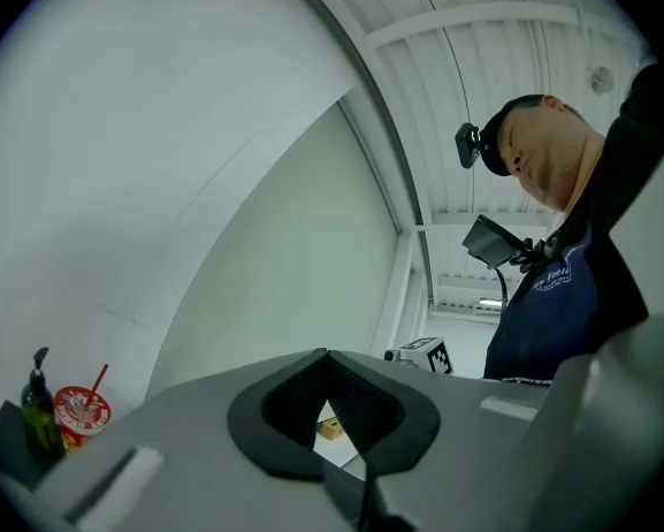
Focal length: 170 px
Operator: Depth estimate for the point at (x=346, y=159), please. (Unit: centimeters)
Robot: I'd estimate 103.6 cm.
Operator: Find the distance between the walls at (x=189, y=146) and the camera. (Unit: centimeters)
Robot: I'd estimate 27.3 cm.
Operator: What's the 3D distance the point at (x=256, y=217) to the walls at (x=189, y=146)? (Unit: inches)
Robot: About 12.3 in apart.
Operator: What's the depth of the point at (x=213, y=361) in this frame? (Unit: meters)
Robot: Around 0.446 m.
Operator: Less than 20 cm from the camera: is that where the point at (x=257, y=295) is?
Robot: nope
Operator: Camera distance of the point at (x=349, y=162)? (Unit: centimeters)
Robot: 105.8 cm or so.
